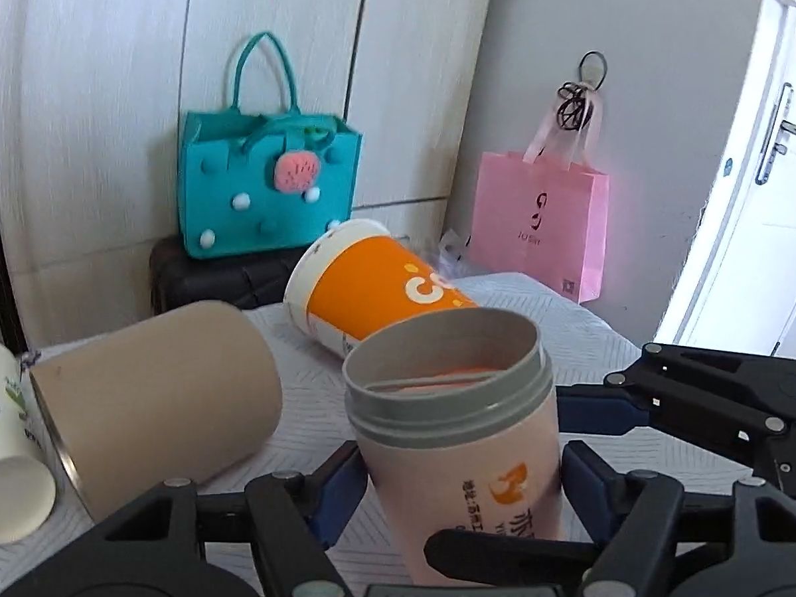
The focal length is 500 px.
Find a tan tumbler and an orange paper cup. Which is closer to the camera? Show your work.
Tan tumbler: pixel (179, 394), depth: about 16.7 cm
Orange paper cup: pixel (356, 283), depth: about 26.5 cm
Compare the depths: 16.7 < 26.5
Closer to the camera: tan tumbler
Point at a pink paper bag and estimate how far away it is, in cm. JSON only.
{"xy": [540, 211], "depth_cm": 95.7}
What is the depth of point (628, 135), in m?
0.839
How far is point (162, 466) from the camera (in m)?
0.159
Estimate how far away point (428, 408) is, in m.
0.114
